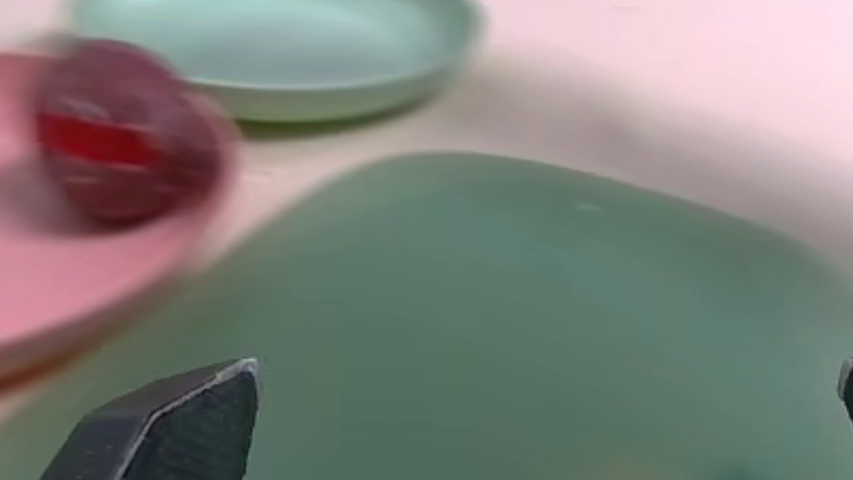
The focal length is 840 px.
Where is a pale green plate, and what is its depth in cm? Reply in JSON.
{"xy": [293, 35], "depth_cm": 42.6}
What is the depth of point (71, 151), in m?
0.256
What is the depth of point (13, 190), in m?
0.287
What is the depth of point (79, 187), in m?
0.261
